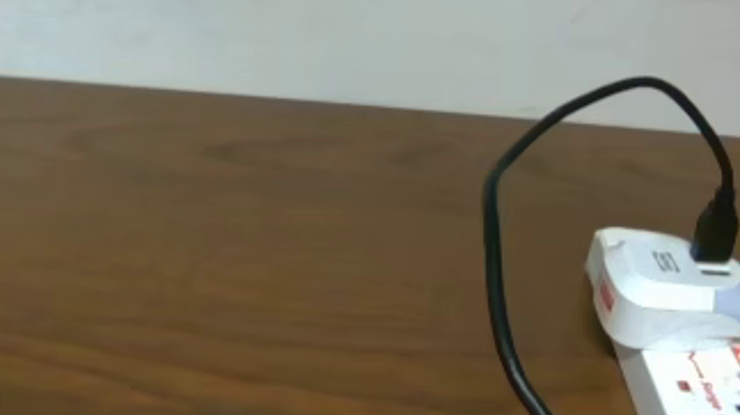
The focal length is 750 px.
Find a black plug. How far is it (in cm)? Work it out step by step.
Pixel: (713, 241)
Opposite edges: (710, 262), (725, 185)
Size in pixels = √((725 − 710)² + (262 − 185)²) = 78 px
Physical size ≈ 3.5 cm
Distance = focal length × physical size / size in pixels = 750 × 3.5 / 78 = 33.7 cm
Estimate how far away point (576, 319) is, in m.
0.386
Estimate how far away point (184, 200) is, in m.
0.471
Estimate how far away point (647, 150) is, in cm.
56.6
